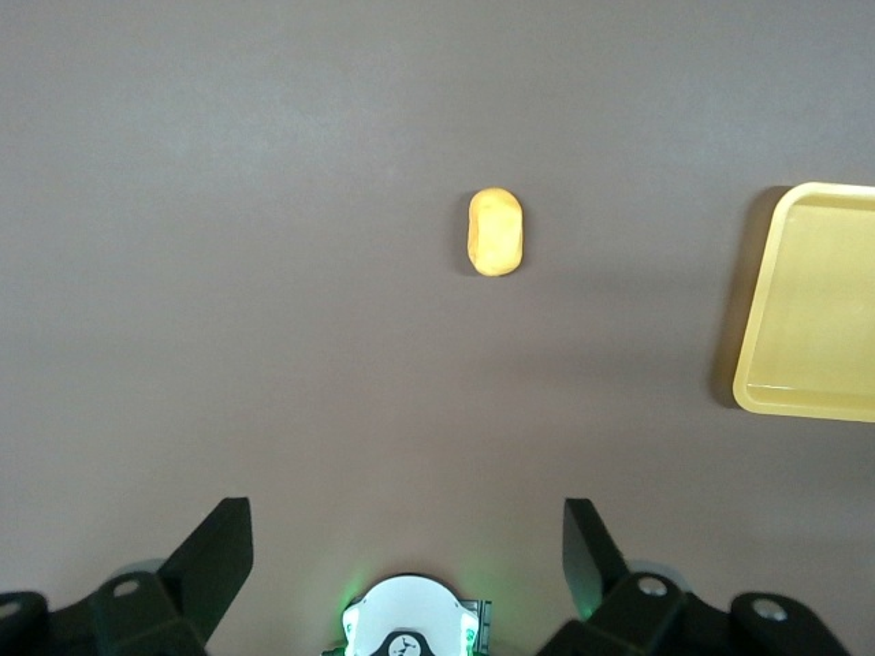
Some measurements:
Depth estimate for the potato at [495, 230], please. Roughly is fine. Depth: 550 mm.
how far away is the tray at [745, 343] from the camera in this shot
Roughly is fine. The tray at [745, 343] sits about 596 mm away.
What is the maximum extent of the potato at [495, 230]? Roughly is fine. My estimate is 93 mm.
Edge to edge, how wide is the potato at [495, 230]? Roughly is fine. That'd be about 59 mm.
